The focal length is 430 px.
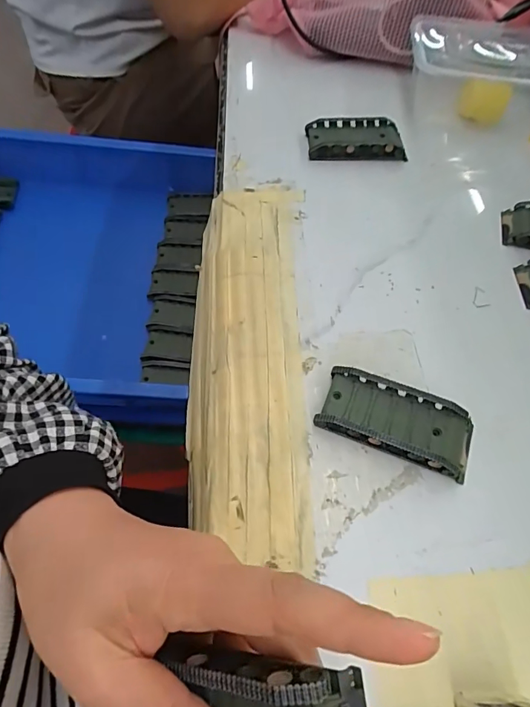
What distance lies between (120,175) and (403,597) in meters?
0.59

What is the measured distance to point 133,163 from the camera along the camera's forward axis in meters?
0.59

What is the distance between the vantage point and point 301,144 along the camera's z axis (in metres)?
0.43

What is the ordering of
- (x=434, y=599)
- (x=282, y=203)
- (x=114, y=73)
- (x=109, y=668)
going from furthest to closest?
(x=114, y=73)
(x=282, y=203)
(x=434, y=599)
(x=109, y=668)

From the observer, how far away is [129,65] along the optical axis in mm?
700

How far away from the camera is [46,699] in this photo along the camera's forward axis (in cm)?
21.1

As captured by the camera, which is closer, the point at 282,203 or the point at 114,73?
the point at 282,203

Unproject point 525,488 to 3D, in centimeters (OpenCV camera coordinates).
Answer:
(16.5, 8.5, 27.4)

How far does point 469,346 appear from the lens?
322 mm

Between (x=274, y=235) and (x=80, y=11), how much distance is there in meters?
0.58

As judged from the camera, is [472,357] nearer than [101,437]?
No

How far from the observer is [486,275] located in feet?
1.16

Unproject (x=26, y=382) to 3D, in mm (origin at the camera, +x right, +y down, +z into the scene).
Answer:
(-141, 17, 256)

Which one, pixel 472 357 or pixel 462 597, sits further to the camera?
pixel 472 357

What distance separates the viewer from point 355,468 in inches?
10.68

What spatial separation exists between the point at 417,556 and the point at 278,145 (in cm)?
37.2

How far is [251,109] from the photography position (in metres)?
0.44

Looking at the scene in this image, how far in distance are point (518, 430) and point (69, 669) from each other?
28.5 cm

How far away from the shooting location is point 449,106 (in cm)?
45.0

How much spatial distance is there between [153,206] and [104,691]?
59.1cm

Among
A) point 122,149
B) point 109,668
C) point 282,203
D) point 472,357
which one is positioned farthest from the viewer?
point 122,149

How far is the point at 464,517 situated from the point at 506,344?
13.6 centimetres

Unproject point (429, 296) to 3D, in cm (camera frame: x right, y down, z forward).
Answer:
(13.1, -4.5, 34.4)
